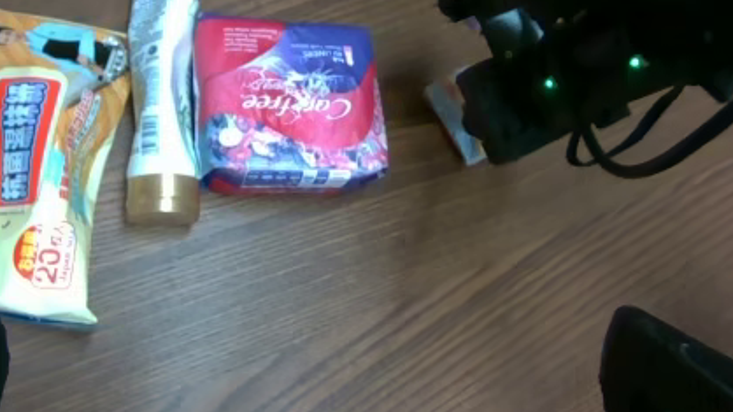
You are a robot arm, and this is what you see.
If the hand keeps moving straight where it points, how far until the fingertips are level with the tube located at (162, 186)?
23.7 cm.
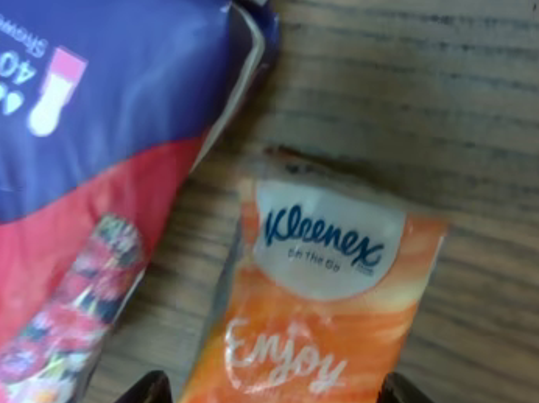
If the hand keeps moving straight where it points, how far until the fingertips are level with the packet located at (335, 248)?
3.1 cm.
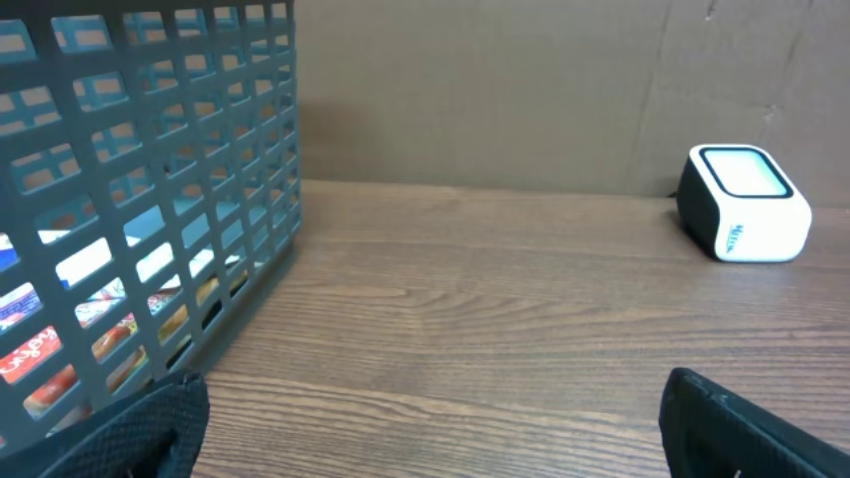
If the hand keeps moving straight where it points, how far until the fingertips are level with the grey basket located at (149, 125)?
13.2 cm.
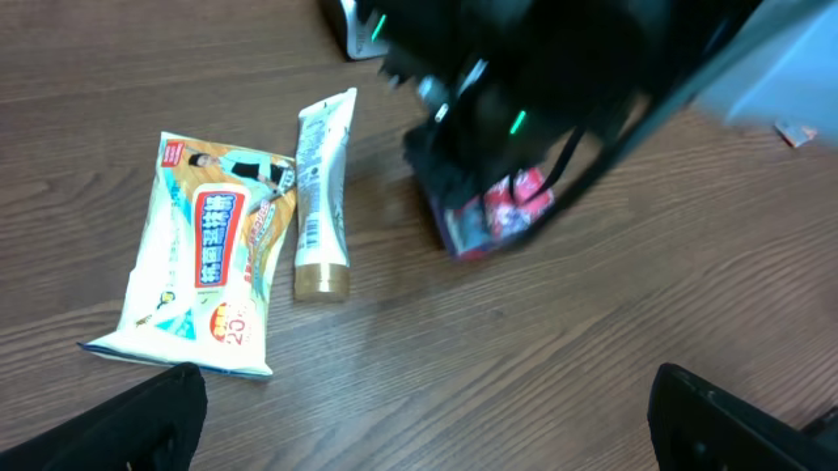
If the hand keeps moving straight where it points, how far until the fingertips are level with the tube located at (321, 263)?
24.1 cm.
